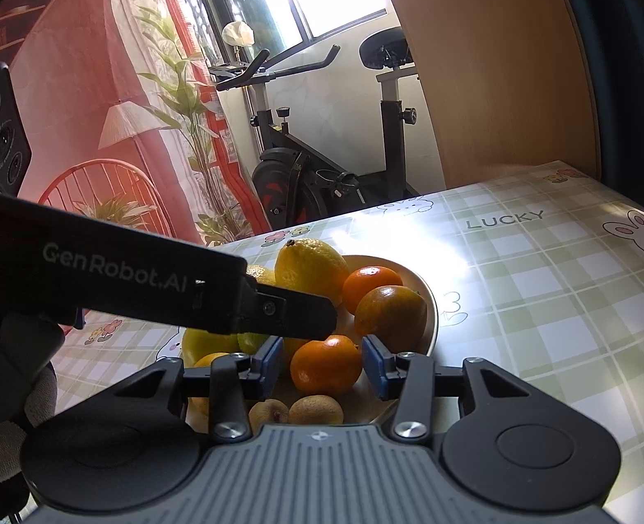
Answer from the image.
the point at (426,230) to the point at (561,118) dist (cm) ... 32
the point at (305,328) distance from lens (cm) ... 11
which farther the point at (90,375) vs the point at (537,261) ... point at (90,375)
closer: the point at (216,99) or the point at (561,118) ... point at (561,118)
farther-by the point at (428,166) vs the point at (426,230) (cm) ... 83
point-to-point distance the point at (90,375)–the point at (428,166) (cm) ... 124
